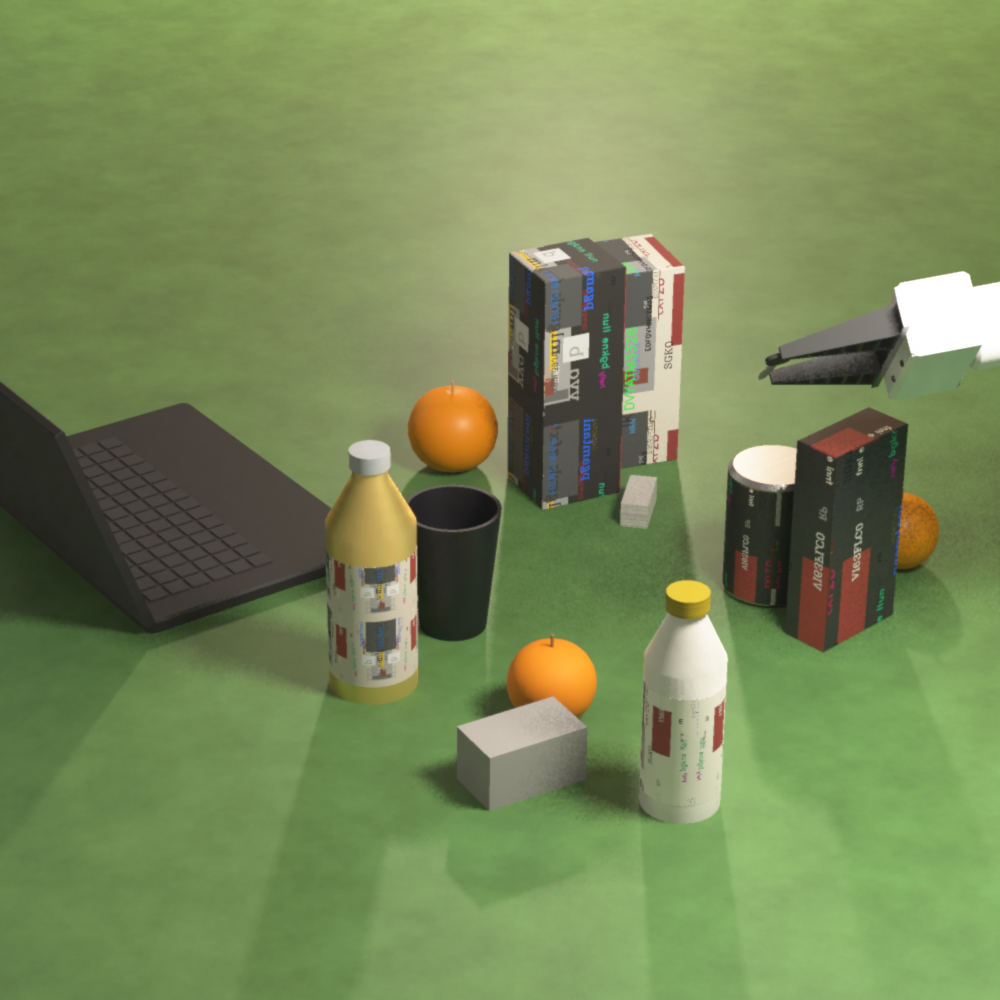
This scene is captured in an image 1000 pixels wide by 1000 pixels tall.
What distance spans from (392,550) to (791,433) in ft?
1.865

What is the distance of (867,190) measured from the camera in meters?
3.020

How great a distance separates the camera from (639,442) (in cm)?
245.8

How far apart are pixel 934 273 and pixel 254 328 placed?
674 millimetres

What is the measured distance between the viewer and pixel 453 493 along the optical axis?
2219 millimetres

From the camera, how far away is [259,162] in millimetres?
3079

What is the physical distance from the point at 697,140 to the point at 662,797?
1301 millimetres

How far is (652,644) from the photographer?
1.961 m

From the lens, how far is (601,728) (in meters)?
2.106

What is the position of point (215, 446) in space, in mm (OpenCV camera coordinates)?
(-245, -46, 2471)

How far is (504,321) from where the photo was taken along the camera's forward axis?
107.37 inches

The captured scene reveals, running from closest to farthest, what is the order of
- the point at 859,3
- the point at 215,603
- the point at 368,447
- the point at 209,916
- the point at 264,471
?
the point at 209,916 → the point at 368,447 → the point at 215,603 → the point at 264,471 → the point at 859,3

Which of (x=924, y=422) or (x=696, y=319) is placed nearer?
(x=924, y=422)

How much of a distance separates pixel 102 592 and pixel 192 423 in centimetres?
28.3

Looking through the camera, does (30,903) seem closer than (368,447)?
Yes

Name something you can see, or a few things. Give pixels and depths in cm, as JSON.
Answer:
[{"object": "box", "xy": [565, 372], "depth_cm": 234.7}, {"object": "block", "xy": [638, 501], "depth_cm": 236.9}]

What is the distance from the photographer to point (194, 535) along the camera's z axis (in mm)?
2331

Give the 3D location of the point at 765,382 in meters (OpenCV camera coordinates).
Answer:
(0.242, -0.107, 2.615)
